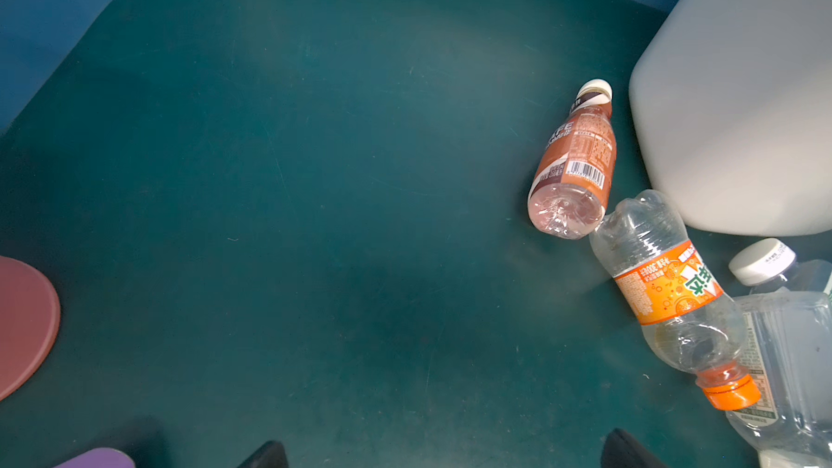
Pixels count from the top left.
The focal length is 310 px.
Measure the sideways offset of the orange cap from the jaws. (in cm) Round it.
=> Measured sideways from the fingers, the position of the orange cap is 21cm to the right.
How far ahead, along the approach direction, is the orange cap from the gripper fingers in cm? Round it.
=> The gripper's remaining advance to be level with the orange cap is 9cm.
